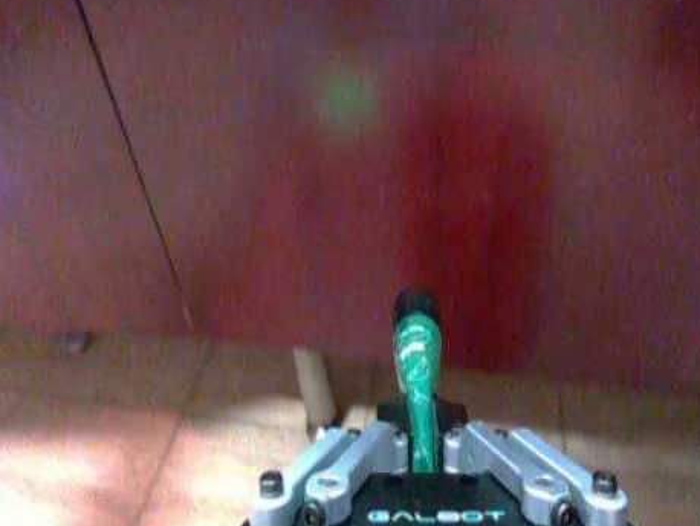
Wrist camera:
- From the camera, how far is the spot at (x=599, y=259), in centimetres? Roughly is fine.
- 46 centimetres
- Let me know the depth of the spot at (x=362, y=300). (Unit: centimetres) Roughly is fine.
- 56 centimetres
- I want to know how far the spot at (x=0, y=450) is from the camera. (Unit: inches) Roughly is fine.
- 34 inches
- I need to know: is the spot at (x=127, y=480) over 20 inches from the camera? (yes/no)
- yes
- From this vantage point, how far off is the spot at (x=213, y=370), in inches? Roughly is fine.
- 35 inches
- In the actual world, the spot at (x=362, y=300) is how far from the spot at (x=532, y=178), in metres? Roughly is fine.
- 0.21 metres
